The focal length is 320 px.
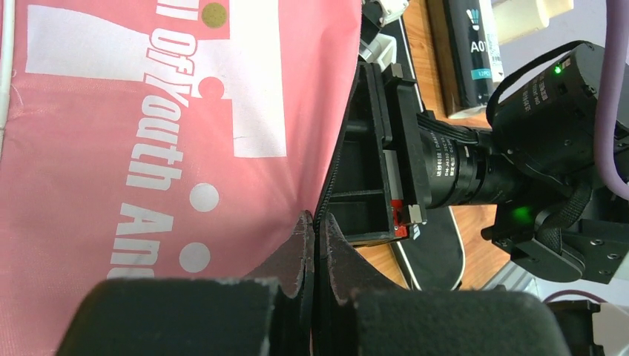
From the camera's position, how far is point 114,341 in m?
0.030

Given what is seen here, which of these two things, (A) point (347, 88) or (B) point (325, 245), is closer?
(B) point (325, 245)

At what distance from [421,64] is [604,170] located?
1.074 feet

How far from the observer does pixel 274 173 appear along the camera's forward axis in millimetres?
157

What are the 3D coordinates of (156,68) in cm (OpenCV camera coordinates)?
(-8.2, -5.6, 15.9)

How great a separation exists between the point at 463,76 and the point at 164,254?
44.2cm

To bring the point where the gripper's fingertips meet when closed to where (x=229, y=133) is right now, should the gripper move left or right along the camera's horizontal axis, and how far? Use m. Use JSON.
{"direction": "left", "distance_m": 0.044}

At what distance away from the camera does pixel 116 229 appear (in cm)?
14.2

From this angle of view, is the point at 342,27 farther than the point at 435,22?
No

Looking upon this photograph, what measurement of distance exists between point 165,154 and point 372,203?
104 millimetres

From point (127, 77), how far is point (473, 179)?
0.200 metres

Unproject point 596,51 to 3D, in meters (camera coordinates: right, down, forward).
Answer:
(0.135, -0.063, 0.155)

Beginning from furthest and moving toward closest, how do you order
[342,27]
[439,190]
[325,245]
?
[439,190], [342,27], [325,245]

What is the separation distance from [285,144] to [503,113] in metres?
0.132

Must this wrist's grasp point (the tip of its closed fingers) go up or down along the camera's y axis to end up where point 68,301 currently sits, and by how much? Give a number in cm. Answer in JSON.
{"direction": "down", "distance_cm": 3.3}

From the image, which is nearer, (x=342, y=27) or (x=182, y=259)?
(x=182, y=259)

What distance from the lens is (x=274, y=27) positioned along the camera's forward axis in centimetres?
17.3

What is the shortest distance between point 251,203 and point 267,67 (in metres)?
0.073

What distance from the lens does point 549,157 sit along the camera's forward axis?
0.176 metres

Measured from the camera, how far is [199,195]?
0.500ft

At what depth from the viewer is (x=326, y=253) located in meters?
0.096

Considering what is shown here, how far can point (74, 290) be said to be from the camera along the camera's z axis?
0.134m

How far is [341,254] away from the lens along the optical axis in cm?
9.6

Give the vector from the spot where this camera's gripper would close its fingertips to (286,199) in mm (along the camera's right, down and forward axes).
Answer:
(-15, -9, 4)

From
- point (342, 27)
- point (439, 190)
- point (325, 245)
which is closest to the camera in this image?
point (325, 245)

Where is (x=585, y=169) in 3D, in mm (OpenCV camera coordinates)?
(149, -7, 178)

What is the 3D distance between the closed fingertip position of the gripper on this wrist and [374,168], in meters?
0.041
